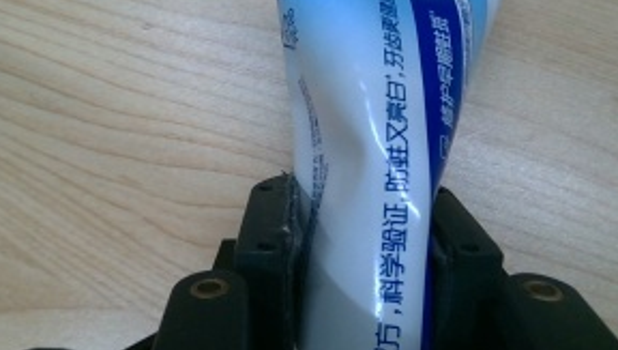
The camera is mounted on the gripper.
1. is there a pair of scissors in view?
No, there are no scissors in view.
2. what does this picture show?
A black two-finger gripper with a shiny white and blue tube between its jaws, over a light wood-grain surface.
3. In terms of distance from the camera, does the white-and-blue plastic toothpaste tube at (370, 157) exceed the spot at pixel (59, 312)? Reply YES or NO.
NO
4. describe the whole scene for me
A white and blue plastic tube with Chinese text printed along it sits between two black gripper fingers. The surface behind it is light wood grain. Nothing else is on the visible part of the surface.
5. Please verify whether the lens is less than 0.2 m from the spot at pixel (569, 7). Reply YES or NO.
YES
